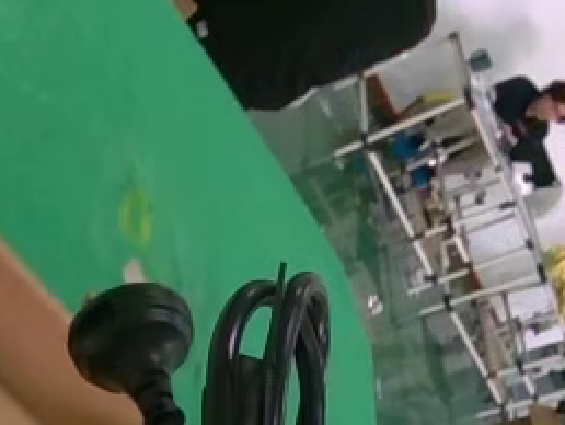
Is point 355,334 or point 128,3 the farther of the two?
point 355,334

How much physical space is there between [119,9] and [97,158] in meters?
0.172

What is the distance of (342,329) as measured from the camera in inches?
35.75

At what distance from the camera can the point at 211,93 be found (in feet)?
2.629

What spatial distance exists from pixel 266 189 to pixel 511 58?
16.527ft

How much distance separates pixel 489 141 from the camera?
4.422 meters

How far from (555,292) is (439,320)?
2.265 ft

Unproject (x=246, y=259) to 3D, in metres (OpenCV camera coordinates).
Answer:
(-0.032, 0.041, 0.731)

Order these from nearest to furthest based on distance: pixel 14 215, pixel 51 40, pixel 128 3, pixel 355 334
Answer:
pixel 14 215 → pixel 51 40 → pixel 128 3 → pixel 355 334

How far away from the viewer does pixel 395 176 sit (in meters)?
5.019

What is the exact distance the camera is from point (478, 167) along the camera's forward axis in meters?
5.002

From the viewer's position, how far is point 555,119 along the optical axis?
5286 millimetres

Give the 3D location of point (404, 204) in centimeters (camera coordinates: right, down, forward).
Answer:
(67.7, -3.3, 499.8)

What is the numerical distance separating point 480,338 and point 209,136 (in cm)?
486.2

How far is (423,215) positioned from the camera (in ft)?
16.630

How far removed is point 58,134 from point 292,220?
0.384m

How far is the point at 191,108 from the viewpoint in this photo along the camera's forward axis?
2.437 ft

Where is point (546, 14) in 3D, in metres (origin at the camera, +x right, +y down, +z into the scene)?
(1.573, -1.180, 5.478)

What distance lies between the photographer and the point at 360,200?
4.568m

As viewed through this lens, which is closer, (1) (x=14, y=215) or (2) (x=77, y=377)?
(2) (x=77, y=377)

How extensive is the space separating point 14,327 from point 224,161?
42.1cm

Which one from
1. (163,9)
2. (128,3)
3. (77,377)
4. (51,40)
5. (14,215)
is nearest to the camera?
(77,377)
